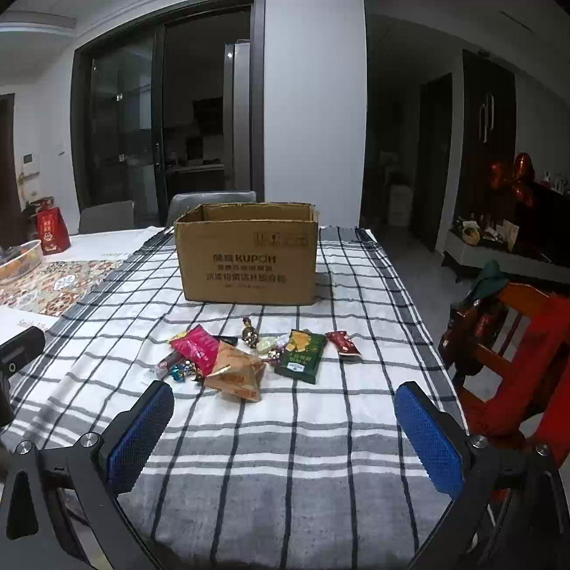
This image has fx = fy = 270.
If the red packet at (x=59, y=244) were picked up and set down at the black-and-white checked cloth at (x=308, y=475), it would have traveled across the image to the right.
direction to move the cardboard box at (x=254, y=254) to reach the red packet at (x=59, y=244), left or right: left
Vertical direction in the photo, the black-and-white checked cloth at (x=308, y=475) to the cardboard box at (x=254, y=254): up.
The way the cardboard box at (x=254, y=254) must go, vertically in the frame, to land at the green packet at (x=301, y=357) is down.
